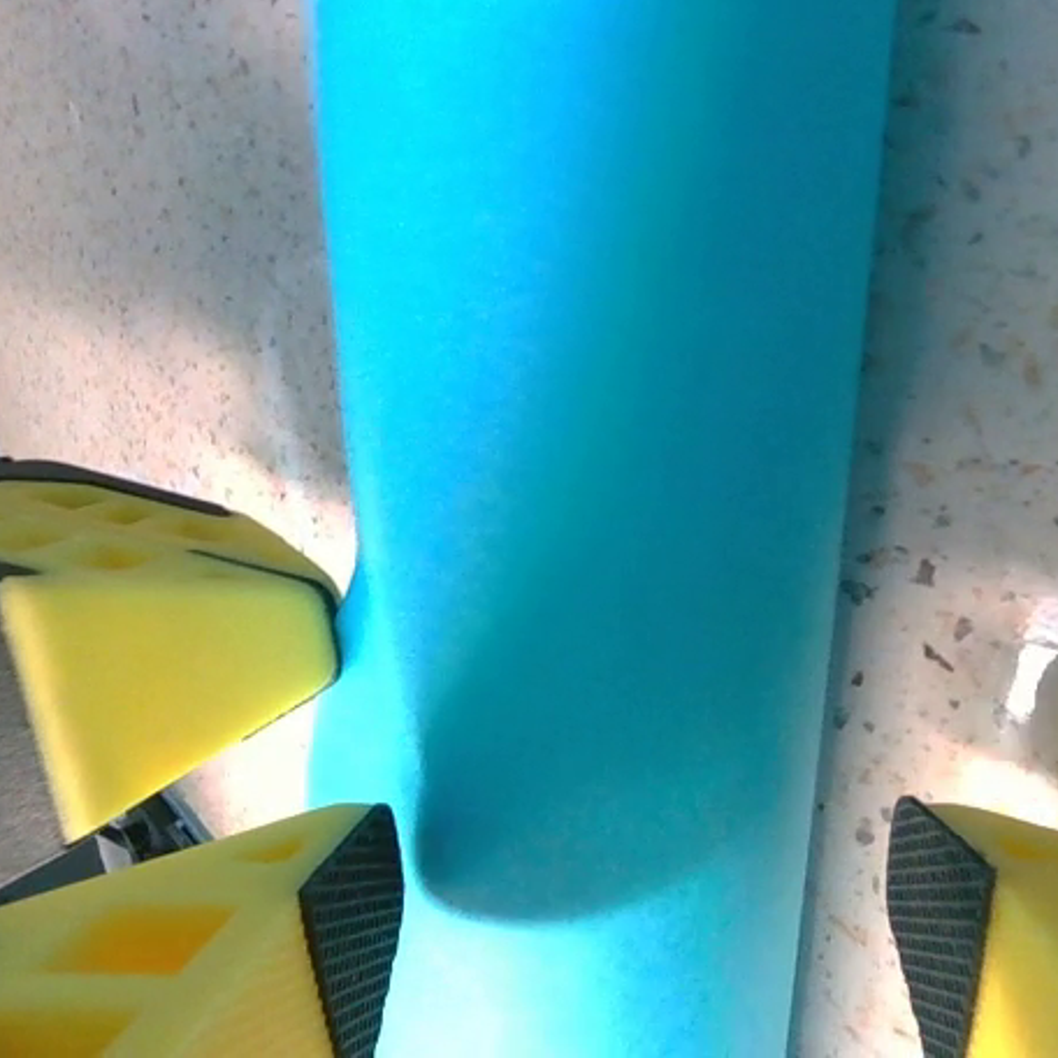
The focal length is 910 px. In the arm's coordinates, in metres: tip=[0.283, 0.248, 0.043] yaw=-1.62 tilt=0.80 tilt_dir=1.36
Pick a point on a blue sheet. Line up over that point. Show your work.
Blue sheet: pixel (599, 154)
Where the gripper would land: (691, 816)
Offset right in the image ≈ -0.005 m
Offset up in the image ≈ 0.066 m
Image right, in the arm's axes = (cos(yaw), sin(yaw)) = (cos(-1.62), sin(-1.62)) = (-0.049, -0.999)
Image up, in the arm's axes = (-sin(yaw), cos(yaw)) = (0.999, -0.049)
Move = offset right × image right + offset up × image up = -0.005 × (-0.049, -0.999) + 0.066 × (0.999, -0.049) = (0.066, 0.002) m
Target = tip + move = (0.283, 0.248) + (0.066, 0.002) = (0.349, 0.250) m
Distance to move = √(0.066² + 0.002²) = 0.066 m
Lined up before the move (within 0.02 m)? 0.066 ≥ 0.02, so no
